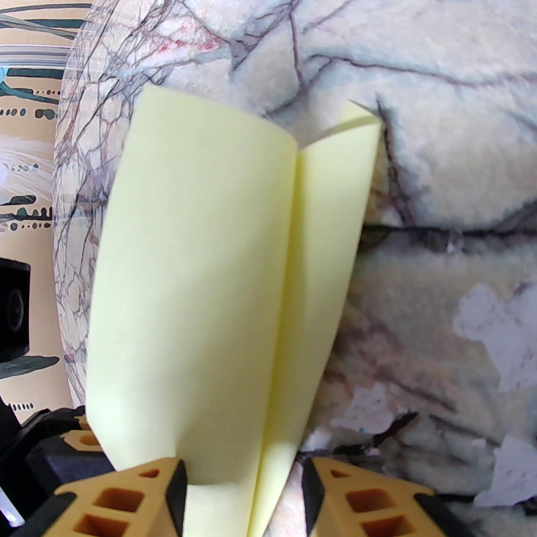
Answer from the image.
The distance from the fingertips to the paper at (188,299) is 5 centimeters.
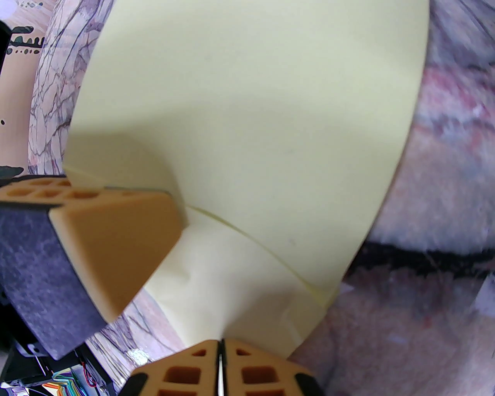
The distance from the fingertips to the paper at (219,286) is 2 centimeters.
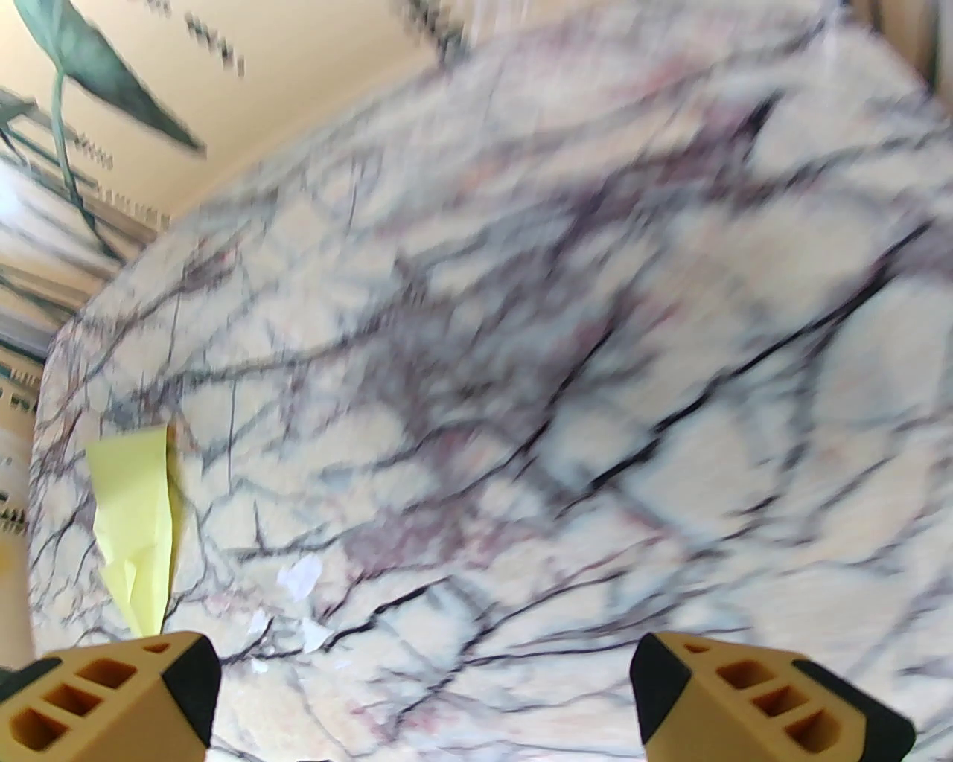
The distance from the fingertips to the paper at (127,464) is 40 centimeters.
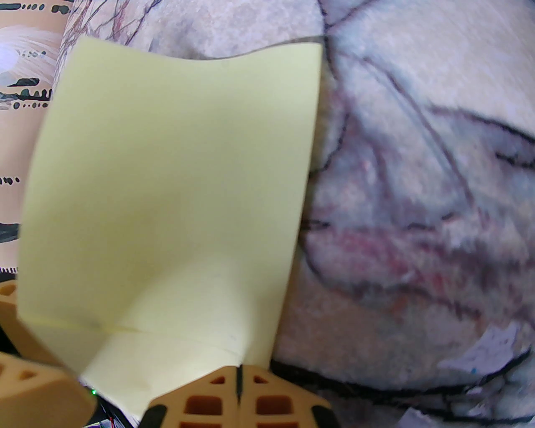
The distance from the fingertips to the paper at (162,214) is 6 centimeters.
